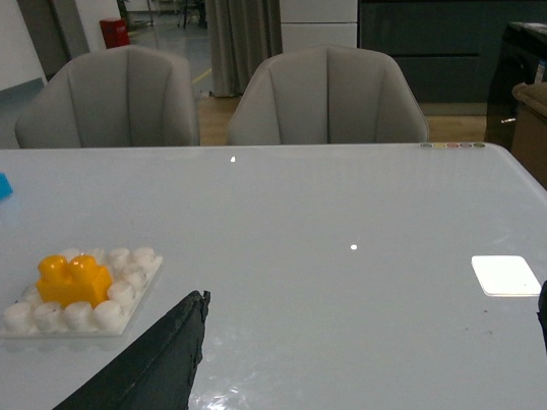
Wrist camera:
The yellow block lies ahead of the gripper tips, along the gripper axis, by 9.9 inches.
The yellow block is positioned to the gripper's left.
